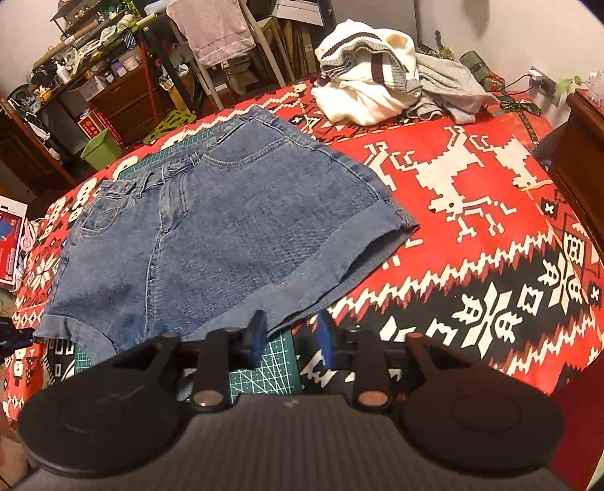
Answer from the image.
Question: Determine whether pixel x=116, y=282 is located at a distance greater than 100 millimetres from the camera.
a) No b) Yes
Answer: b

Question: What's the as-the-crow-flies distance from pixel x=333, y=233 to pixel x=442, y=76?
a) 531 millimetres b) 287 millimetres
Answer: b

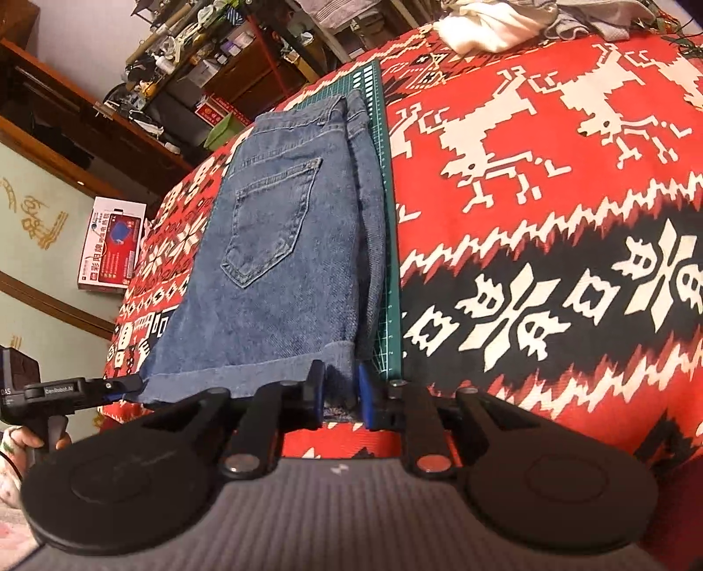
Question: Determine whether pixel x=456, y=416 is located at a distance greater than 200 millimetres from the camera.
a) No b) Yes
Answer: a

Question: What's the as-the-crow-flies distance from pixel x=135, y=154 to pixel x=228, y=127?
a) 3275 millimetres b) 1992 millimetres c) 1212 millimetres d) 5384 millimetres
Answer: c

